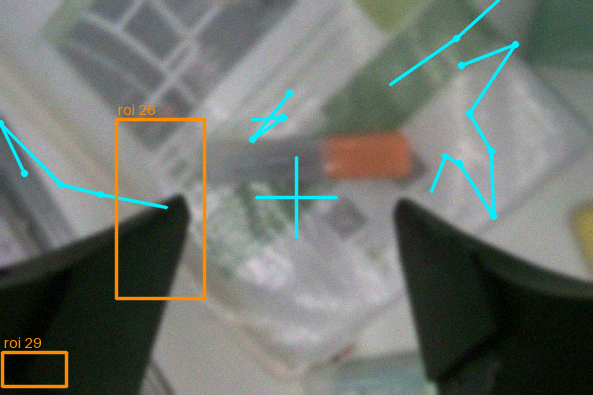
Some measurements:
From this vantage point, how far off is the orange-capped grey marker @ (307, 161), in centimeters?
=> 22.0 centimeters.
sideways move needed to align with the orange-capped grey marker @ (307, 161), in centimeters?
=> From here, 0.6 centimeters right.
